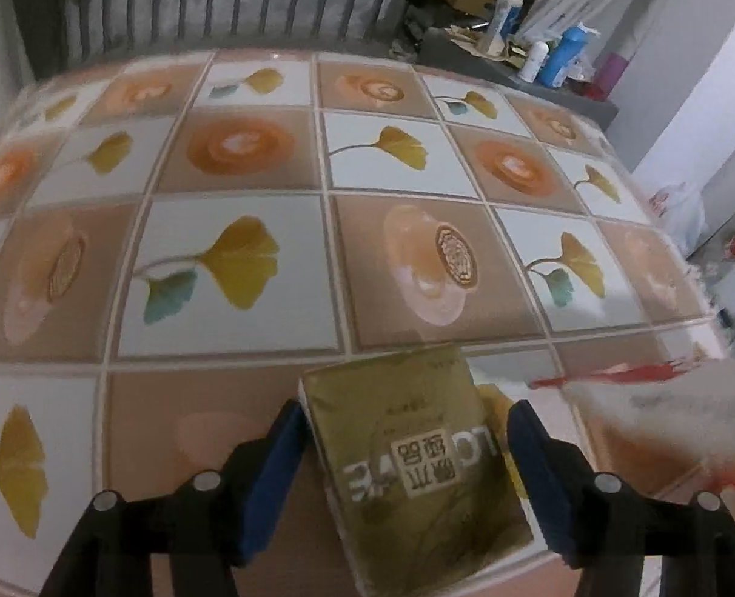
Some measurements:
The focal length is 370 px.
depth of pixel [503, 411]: 6 inches
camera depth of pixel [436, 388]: 4 inches
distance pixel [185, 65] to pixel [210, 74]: 2 inches
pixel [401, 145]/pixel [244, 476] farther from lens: Pixel [401, 145]
